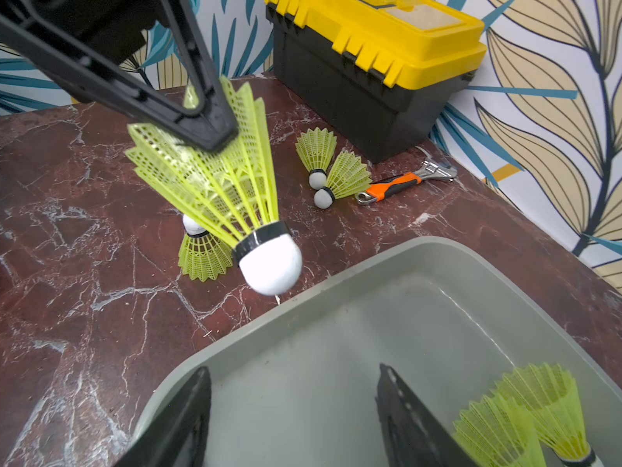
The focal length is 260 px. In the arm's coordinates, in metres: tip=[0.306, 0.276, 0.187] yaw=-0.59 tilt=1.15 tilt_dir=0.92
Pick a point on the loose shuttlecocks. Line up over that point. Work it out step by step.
Loose shuttlecocks: at (320, 169)
Spot straight below the gripper: (266, 426)
Gap right in the picture ≈ 0.055 m
Gap up in the picture ≈ 0.288 m
Picture right, in the arm's axes = (cos(yaw), sin(yaw)) = (cos(-0.59), sin(-0.59)) = (0.831, -0.556)
Picture up, in the arm's axes = (-sin(yaw), cos(yaw)) = (0.556, 0.831)
Move = gap right × picture right + gap up × picture up = 0.055 × (0.831, -0.556) + 0.288 × (0.556, 0.831) = (0.206, 0.209) m
Target = tip + move = (0.306, 0.276) + (0.206, 0.209) = (0.512, 0.485) m
Length of the move = √(0.206² + 0.209²) = 0.293 m
Lined up before the move (within 0.02 m)? 0.293 ≥ 0.02, so no
